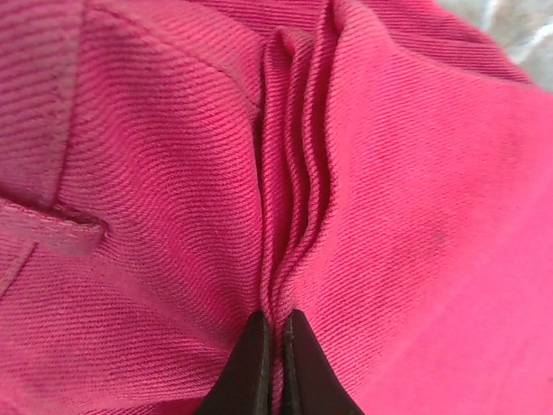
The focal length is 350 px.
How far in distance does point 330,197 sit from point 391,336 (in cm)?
6.9

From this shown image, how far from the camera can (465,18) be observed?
0.164 m

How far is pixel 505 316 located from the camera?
19.4 centimetres

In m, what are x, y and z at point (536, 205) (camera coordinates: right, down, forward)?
(0.131, -0.001, 0.179)

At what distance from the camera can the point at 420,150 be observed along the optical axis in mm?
144

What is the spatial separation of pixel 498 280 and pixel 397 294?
3.19 inches

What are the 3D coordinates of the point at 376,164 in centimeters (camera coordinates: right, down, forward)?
(3.8, -1.6, 13.4)

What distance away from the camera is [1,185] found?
8.8cm

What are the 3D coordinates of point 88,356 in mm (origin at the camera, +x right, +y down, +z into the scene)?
(-58, 46, 106)

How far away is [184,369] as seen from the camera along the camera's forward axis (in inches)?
4.40

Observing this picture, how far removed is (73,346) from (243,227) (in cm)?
6.4

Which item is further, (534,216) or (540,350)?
(540,350)

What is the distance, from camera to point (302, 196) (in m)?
0.110

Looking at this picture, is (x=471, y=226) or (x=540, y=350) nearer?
(x=471, y=226)

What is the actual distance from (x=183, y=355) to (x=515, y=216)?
16.5cm

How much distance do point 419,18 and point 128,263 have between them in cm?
14.9

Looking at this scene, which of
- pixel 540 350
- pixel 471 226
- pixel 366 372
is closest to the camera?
pixel 366 372

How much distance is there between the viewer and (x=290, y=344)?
0.073 meters

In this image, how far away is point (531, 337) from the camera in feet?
0.673

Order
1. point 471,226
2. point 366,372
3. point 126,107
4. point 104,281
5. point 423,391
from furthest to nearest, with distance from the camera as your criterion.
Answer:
point 423,391 > point 471,226 > point 366,372 > point 104,281 > point 126,107

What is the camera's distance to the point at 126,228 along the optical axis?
0.097 metres

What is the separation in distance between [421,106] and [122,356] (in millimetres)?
139

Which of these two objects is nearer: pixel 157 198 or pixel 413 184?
pixel 157 198
